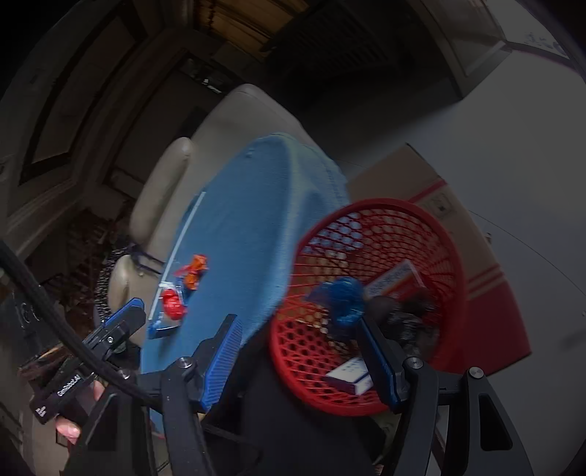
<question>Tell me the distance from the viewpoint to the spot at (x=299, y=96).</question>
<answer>2.173 meters.</answer>
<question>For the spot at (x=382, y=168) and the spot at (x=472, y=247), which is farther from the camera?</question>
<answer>The spot at (x=382, y=168).</answer>
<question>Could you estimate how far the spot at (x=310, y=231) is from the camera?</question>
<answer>0.310 meters.</answer>
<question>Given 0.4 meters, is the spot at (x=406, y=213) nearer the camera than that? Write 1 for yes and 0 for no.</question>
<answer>1</answer>
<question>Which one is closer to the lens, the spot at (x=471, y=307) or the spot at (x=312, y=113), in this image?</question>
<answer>The spot at (x=471, y=307).</answer>
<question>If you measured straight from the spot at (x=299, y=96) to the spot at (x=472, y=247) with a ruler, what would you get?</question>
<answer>2.714 meters.</answer>
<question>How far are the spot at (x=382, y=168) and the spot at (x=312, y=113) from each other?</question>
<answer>2.132 meters.</answer>
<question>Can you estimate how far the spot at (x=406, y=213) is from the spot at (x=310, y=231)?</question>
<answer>0.136 meters.</answer>
